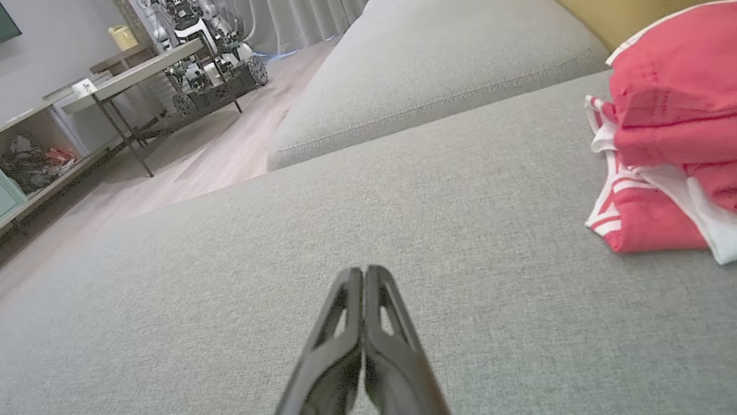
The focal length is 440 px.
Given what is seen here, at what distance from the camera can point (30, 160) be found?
7.760 feet

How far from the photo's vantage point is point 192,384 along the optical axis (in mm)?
262

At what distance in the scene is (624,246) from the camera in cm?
21.6

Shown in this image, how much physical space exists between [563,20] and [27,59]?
308.8cm

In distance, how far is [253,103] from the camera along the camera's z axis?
9.082ft

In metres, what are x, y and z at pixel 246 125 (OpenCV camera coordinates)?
(-0.662, -0.444, 2.409)

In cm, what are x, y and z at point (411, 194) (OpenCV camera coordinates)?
(3.3, -0.9, 34.1)

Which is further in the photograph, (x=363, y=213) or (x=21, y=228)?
(x=21, y=228)

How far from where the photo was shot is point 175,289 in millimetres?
359

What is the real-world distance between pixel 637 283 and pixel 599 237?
0.119 ft

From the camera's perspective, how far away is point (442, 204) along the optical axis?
0.314 meters

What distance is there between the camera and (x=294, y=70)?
3189 millimetres

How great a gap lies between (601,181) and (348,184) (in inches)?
8.14

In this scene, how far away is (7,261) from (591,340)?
252.6 cm

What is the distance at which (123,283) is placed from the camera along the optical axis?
413mm

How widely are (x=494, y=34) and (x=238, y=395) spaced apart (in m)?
0.670

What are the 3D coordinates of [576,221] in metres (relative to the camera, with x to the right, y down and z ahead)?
(0.118, 0.008, 0.252)

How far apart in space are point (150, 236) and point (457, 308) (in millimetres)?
402

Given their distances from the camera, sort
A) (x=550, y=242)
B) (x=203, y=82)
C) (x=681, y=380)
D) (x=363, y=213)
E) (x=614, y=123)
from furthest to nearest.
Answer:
(x=203, y=82), (x=363, y=213), (x=614, y=123), (x=550, y=242), (x=681, y=380)

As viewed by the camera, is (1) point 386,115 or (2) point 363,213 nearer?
(2) point 363,213

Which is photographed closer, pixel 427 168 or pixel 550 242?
pixel 550 242

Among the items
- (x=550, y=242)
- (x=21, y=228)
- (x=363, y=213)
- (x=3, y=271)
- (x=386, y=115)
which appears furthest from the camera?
(x=21, y=228)

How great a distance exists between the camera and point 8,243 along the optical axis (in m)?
2.213
